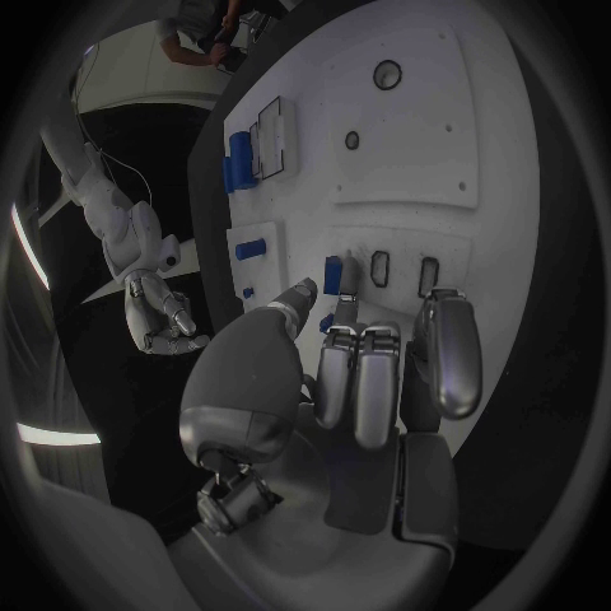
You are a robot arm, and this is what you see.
Give me the depth of the spot at (348, 209).
=> 5.4 inches
i need the depth for the small blue peg @ (331, 274)
=> 5.3 inches
i need the depth for the spot at (304, 133)
=> 5.5 inches
Which is further off, the spot at (256, 163) or the spot at (399, 125)?
=> the spot at (256, 163)
in the picture how much farther away the spot at (210, 166) is than the spot at (255, 145)
=> 4.8 inches
What depth would a depth sensor at the camera report for the spot at (340, 264)?
=> 5.2 inches
